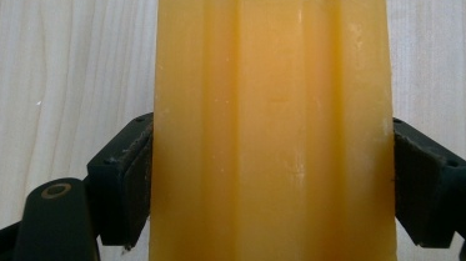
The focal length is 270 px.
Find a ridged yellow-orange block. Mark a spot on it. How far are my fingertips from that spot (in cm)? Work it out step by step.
Where the fingertips would meet: at (263, 129), depth ~ 11.4 cm
Ridged yellow-orange block: at (274, 174), depth ~ 7.1 cm
Ahead = object depth - fingertip depth = 7.1 - 11.4 = -4.3 cm
Right of the fingertips ~ -0.1 cm
Down from the fingertips ~ 0.9 cm
Straight-line distance = sqrt(ahead**2 + right**2 + down**2) = sqrt((-4.3)**2 + (-0.1)**2 + 0.9**2) = 4.4 cm
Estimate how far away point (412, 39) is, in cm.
16.8
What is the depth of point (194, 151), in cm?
7.3
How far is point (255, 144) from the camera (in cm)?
7.2
